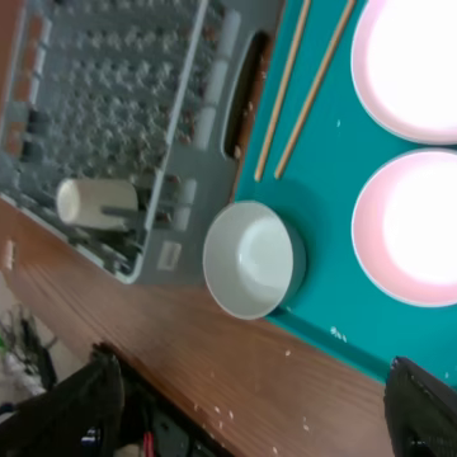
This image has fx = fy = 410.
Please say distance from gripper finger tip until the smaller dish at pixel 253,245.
Approximately 15.0 in
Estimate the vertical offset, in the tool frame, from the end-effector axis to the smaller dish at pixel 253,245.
Down by 5.8 in
